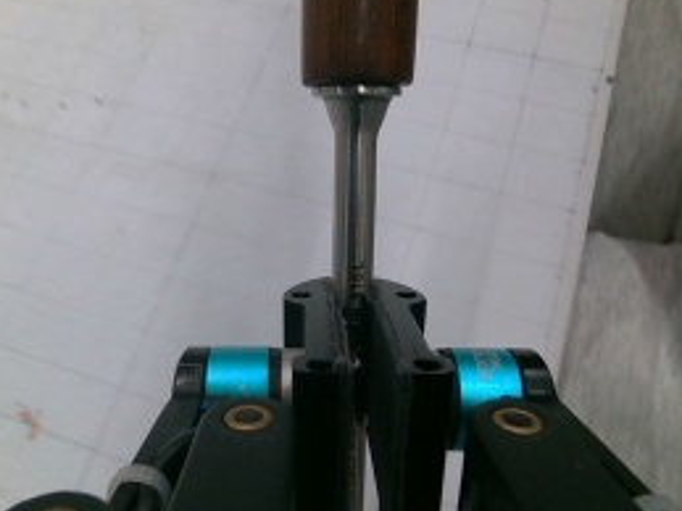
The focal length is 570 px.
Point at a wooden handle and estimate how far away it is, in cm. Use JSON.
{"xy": [359, 17], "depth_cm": 8.4}
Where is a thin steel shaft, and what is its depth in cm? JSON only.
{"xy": [354, 101], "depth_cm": 8.9}
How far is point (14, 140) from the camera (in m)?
0.214
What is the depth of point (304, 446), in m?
0.078
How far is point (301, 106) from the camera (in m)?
0.207
